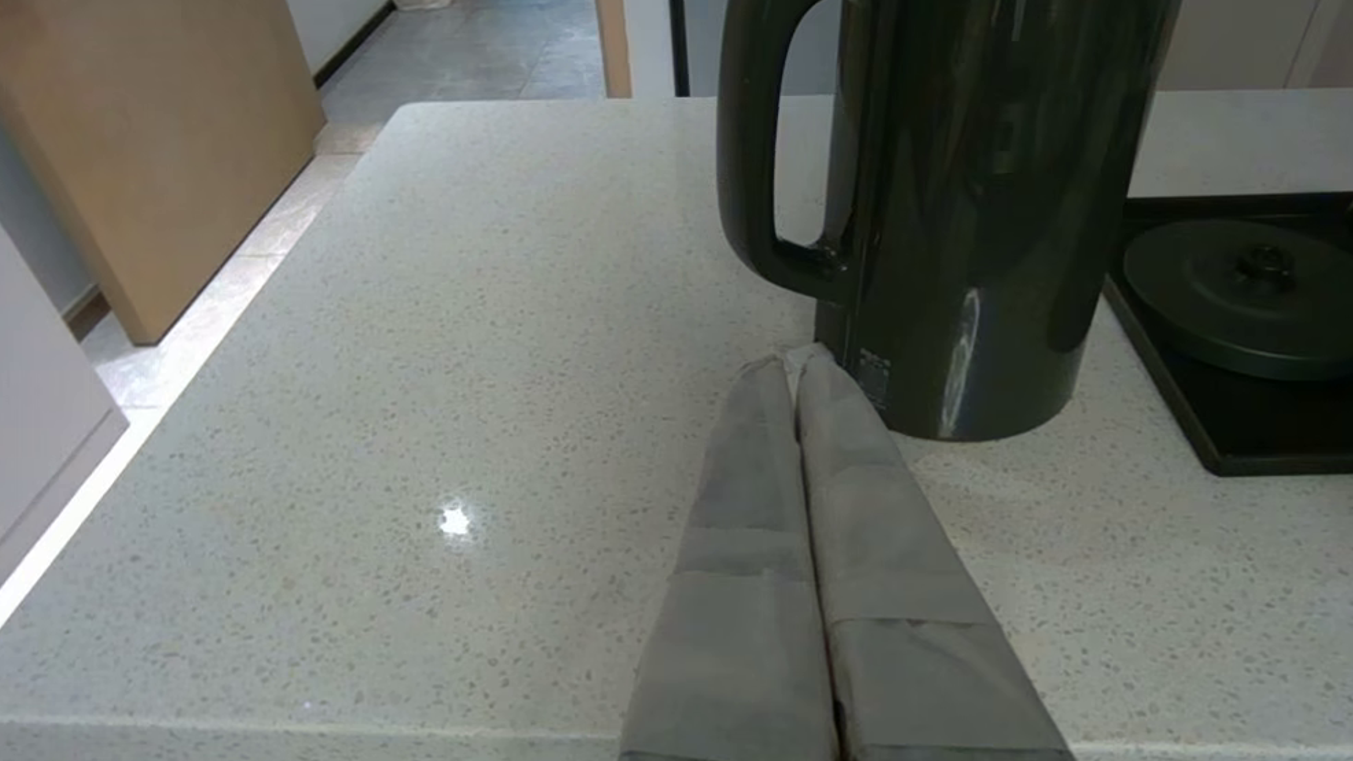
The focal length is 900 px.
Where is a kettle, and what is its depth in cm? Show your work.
Pixel: (983, 180)
Edge pixels: (718, 187), (1128, 187)
Size in the image = 1128 - 718 = 410 px
True size ≈ 17.1 cm
Depth = focal length · true size / size in the image = 900 · 17.1 / 410 = 37.5 cm
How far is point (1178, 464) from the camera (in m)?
0.435
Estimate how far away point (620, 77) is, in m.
2.108
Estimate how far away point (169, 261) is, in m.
2.303
